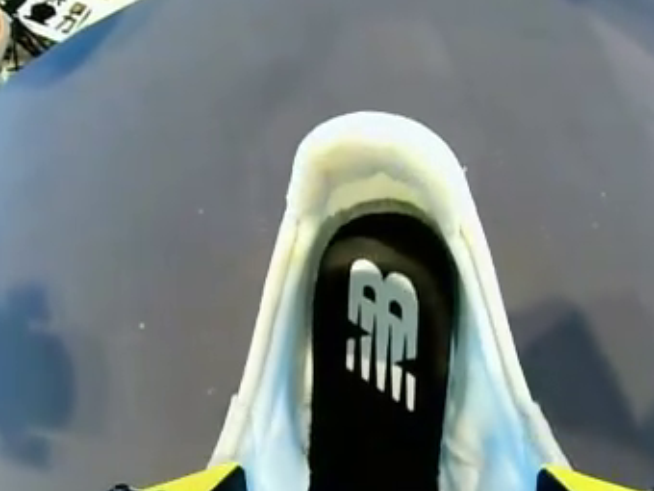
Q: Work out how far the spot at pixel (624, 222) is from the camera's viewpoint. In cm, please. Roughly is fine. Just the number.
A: 19
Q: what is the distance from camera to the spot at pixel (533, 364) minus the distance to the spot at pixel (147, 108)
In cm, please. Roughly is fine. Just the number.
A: -8
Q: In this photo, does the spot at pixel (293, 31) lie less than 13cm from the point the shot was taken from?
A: Nope
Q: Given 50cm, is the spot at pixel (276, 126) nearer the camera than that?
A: Yep
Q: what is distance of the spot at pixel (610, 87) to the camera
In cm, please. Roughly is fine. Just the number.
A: 22
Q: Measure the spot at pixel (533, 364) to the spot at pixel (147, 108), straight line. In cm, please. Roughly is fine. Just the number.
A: 30
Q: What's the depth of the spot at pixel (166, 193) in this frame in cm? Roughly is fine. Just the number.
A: 24
